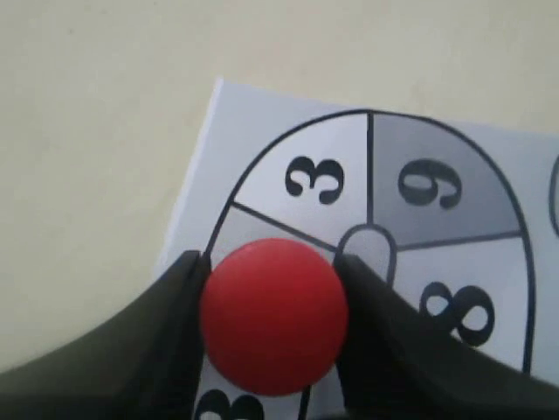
- sensor-to-spot at pixel (x=482, y=115) distance: 163 mm.
- real distance the spot at pixel (x=225, y=236) to the spot at pixel (x=83, y=54): 111 mm.
- depth reading for the spot at pixel (x=314, y=322): 96 mm.
- the spot at pixel (x=383, y=31) range from camera: 180 mm.
- est. distance the spot at pixel (x=383, y=31) to the spot at pixel (x=351, y=264): 115 mm.
